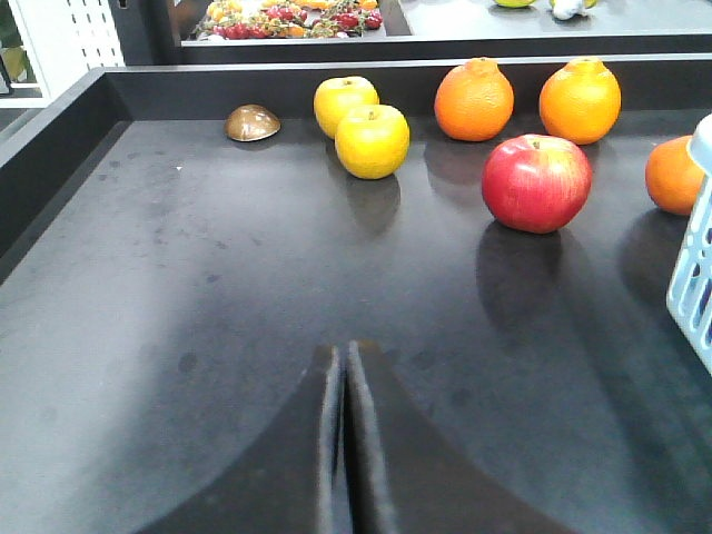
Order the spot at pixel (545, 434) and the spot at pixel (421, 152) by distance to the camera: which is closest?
The spot at pixel (545, 434).
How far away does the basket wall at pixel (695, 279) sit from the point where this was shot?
38.3 cm.
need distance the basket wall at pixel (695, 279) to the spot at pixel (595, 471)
15.6 cm.
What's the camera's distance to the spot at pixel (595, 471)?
32.4 cm.
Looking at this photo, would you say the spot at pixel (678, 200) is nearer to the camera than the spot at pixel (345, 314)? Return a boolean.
False
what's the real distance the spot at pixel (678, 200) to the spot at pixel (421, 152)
28.2 cm.
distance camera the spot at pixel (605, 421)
35.3 cm.
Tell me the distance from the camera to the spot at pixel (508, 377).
38.5 cm.
